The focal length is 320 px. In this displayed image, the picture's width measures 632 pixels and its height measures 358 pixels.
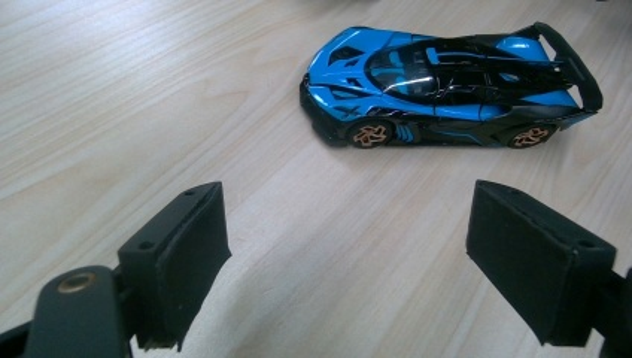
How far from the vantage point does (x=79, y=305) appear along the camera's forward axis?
0.183 ft

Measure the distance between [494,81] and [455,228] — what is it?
3.07 inches

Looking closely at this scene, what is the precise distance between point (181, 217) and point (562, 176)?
19.8cm

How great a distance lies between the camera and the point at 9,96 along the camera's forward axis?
16.2 cm

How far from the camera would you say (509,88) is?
6.50 inches

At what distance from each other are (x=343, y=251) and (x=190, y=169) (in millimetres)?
82

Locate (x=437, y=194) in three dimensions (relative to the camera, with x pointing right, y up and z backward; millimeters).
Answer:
(61, -8, -163)

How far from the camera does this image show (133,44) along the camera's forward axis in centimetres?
19.0

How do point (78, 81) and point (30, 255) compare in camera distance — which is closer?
point (30, 255)

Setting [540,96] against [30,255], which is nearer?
[30,255]

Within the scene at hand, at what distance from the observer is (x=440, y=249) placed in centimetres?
14.9

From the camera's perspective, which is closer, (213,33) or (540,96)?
(540,96)

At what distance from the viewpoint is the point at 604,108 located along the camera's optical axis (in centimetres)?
21.0

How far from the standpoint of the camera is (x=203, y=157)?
0.158 meters

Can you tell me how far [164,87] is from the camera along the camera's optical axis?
17.6cm

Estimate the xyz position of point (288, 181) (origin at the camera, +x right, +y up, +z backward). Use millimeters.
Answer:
(-13, -1, -157)

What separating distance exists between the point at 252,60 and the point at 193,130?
60mm

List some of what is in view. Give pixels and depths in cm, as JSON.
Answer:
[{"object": "car", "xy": [447, 85], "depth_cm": 16.0}]
